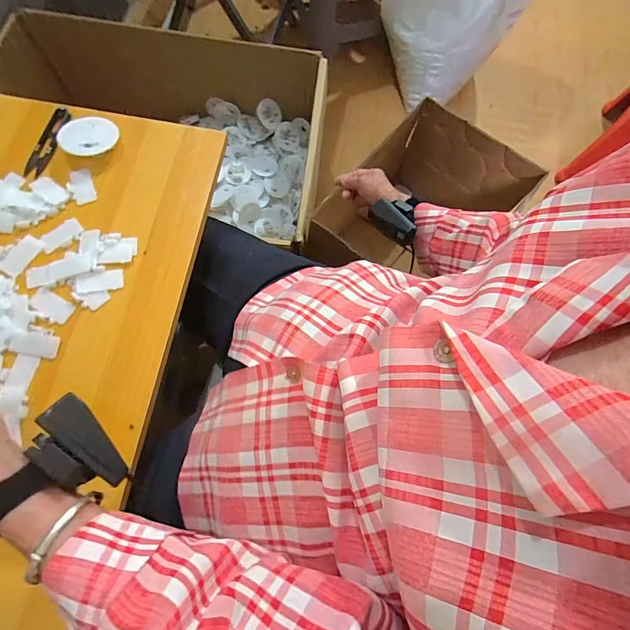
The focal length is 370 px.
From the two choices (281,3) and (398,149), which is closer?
(398,149)

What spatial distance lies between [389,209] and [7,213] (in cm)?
45.7

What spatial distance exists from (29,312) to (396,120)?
3.475 feet

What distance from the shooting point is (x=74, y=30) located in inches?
32.90

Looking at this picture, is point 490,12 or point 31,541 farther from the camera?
point 490,12

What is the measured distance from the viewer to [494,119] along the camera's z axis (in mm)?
1174

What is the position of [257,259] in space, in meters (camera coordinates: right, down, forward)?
(-0.076, -0.073, 0.490)

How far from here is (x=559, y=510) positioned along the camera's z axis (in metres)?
0.122

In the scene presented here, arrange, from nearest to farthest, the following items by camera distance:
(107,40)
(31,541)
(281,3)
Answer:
(31,541), (107,40), (281,3)

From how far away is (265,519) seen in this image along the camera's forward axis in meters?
0.274

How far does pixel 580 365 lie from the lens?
155mm

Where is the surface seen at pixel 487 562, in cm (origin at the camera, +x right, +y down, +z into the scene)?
(6.5, 9.3, 13.9)

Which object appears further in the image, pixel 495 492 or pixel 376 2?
pixel 376 2

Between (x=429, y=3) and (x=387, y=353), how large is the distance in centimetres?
123.7

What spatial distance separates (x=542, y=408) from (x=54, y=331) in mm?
439

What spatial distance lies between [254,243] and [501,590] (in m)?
0.483

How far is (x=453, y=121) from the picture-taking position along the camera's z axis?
0.827m

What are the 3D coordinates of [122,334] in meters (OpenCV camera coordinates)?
(-0.209, 0.021, 0.404)

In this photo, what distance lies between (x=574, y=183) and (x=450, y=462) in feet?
0.562

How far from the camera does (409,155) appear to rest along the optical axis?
914 millimetres

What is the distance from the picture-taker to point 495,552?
0.140 meters

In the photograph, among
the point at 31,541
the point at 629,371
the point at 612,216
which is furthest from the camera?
the point at 31,541

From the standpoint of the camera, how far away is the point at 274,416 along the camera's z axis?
0.919 ft
